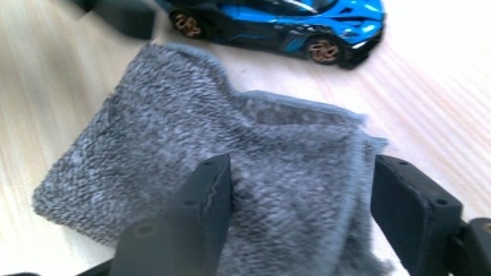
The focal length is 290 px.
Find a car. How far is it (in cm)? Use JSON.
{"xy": [327, 31], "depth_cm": 16.5}
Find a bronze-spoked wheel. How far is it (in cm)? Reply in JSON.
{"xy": [188, 24], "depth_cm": 18.7}
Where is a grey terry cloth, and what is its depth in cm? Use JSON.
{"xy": [174, 119], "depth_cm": 12.5}
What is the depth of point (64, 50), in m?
0.20
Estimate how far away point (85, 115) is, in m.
0.17
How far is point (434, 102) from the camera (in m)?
0.17
